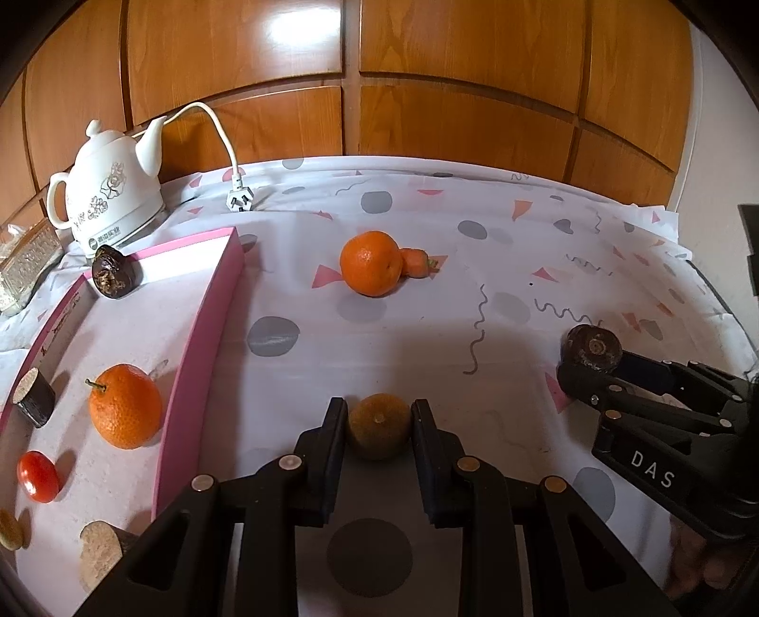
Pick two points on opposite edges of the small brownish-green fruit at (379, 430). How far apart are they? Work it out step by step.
True size ≈ 2.6 cm
Opposite edges: (379, 393), (379, 461)
Size in pixels = 461 - 393 = 68 px
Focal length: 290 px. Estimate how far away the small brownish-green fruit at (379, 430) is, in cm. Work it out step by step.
Depth = focal length * true size / size in pixels = 290 * 2.6 / 68 = 11.1 cm
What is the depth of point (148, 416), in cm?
9.2
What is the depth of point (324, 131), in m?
0.34
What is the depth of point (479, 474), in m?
0.07
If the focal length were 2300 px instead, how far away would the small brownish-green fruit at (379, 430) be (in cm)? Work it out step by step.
Depth = focal length * true size / size in pixels = 2300 * 2.6 / 68 = 87.9 cm
